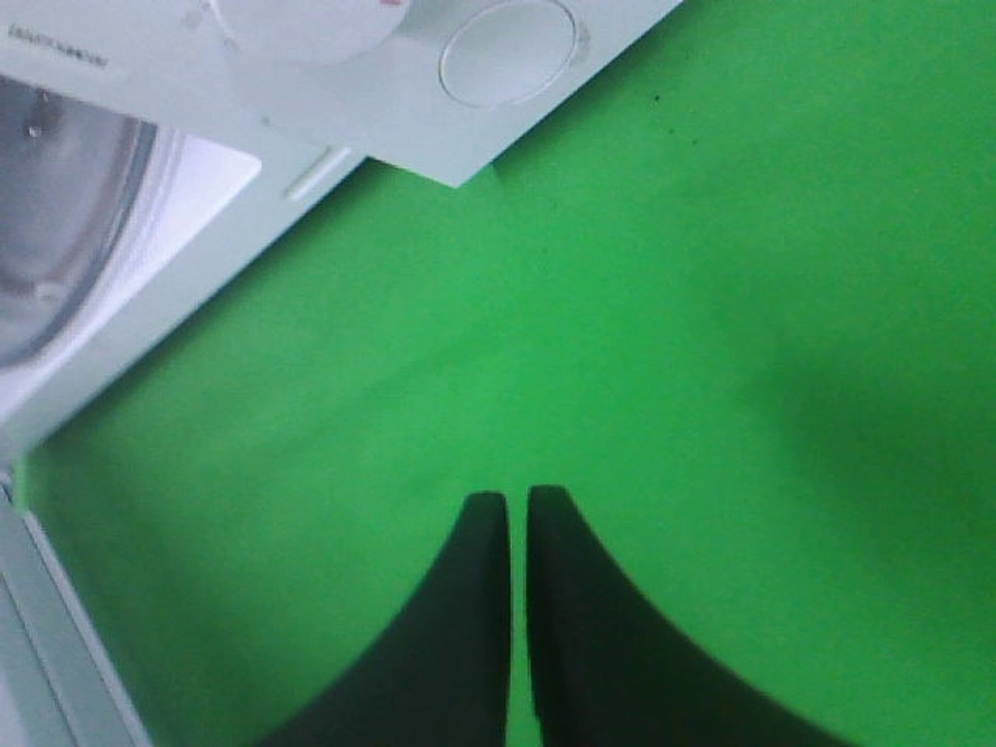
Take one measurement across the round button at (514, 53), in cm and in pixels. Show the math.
Real size ≈ 3.2 cm
Opposite edges: (442, 53), (573, 53)
Apparent size = 573 − 442 = 131 px
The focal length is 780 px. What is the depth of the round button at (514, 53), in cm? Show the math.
Distance from the camera = focal length × real size ÷ apparent size = 780 × 3.2 ÷ 131 = 19.1 cm
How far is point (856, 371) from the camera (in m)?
0.176
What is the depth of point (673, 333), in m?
0.203
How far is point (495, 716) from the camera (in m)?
0.064
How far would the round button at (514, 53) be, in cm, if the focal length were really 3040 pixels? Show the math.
Distance from the camera = focal length × real size ÷ apparent size = 3040 × 3.2 ÷ 131 = 74.3 cm
